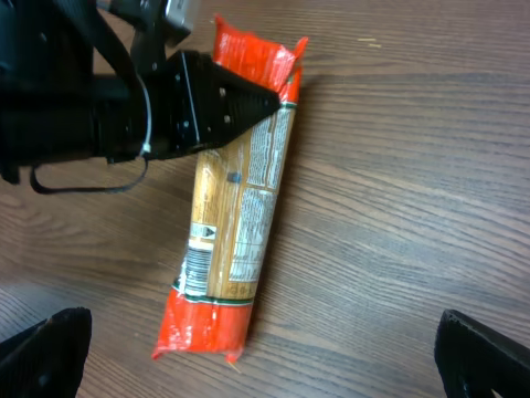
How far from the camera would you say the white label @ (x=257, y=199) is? 31.6 cm
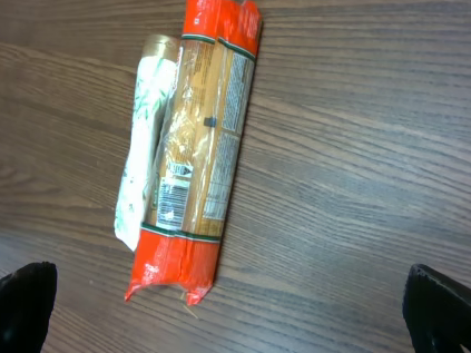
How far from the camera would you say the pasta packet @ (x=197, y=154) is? 32.9 cm
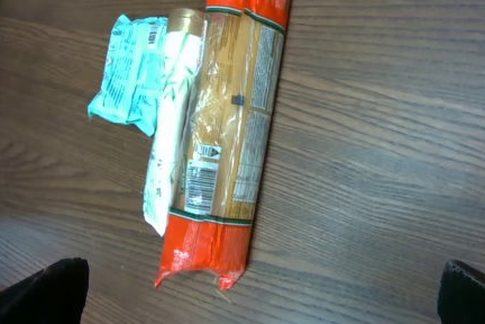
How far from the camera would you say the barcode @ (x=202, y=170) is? 31.0 cm
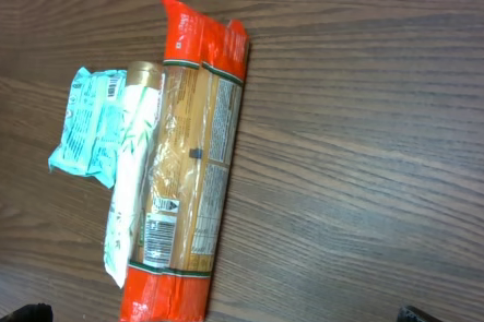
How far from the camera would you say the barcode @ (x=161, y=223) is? 30.3 cm
